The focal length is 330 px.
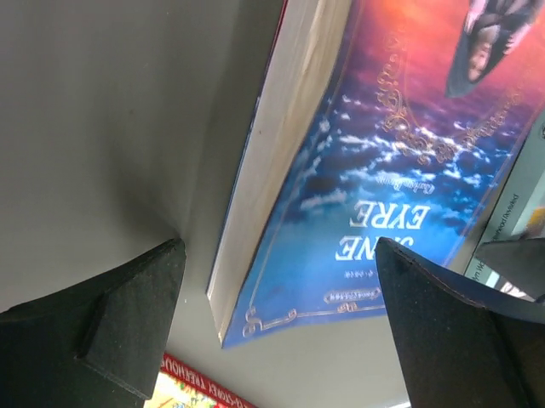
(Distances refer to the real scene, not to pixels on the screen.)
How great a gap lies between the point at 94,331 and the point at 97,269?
69mm

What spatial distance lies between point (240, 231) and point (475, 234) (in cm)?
19.6

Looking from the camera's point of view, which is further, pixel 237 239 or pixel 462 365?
pixel 237 239

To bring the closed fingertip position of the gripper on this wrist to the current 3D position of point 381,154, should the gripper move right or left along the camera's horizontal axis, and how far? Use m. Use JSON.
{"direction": "right", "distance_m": 0.042}

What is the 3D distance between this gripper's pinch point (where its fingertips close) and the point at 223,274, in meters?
0.03

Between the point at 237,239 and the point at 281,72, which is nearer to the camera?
the point at 281,72

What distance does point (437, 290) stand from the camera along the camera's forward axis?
90 mm

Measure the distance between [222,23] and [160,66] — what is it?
0.03m

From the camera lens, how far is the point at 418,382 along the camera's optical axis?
0.337ft

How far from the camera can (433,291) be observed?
9.2cm

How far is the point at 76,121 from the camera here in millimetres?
110

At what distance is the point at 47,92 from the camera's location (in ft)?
0.34

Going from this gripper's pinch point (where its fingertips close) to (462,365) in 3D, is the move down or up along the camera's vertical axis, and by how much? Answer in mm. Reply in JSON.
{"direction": "down", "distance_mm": 19}

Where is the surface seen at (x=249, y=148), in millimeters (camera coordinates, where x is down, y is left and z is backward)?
(-23, 11, -136)

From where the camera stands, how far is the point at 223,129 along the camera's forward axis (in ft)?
0.43

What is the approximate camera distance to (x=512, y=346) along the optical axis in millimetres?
61

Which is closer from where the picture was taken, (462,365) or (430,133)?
(462,365)

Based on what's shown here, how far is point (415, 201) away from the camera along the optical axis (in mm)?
162

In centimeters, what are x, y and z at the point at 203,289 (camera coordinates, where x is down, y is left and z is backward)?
(4.3, 3.7, -16.9)

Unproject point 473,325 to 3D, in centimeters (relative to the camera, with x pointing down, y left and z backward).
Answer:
(2.7, -4.4, -7.3)

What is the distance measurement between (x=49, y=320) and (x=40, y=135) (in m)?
0.07

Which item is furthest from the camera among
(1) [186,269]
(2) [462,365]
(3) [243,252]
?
(1) [186,269]

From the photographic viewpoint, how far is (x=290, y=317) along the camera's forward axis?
6.44 inches

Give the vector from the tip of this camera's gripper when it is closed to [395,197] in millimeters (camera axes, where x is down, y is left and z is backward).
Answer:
(-22, -54, -5)

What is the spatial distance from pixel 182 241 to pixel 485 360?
118 millimetres

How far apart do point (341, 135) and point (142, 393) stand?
0.362ft

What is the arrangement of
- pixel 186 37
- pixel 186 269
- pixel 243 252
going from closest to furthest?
pixel 186 37 < pixel 243 252 < pixel 186 269
